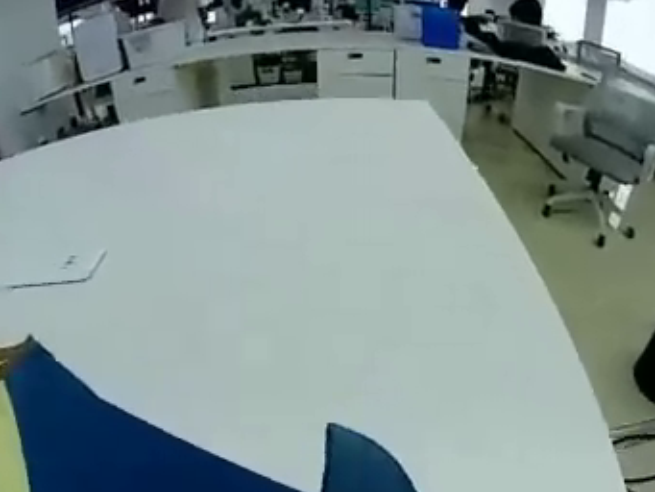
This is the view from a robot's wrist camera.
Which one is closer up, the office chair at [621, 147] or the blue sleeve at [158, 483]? Closer: the blue sleeve
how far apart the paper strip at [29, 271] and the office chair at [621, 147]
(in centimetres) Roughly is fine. About 246 centimetres apart.
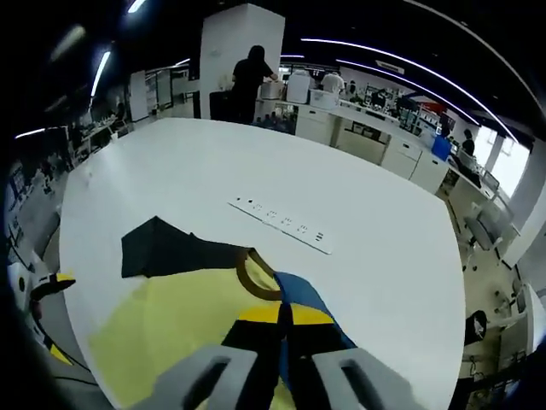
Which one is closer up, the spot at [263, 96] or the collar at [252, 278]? Closer: the collar at [252, 278]
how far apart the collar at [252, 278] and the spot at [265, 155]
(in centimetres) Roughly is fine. About 51 centimetres apart.
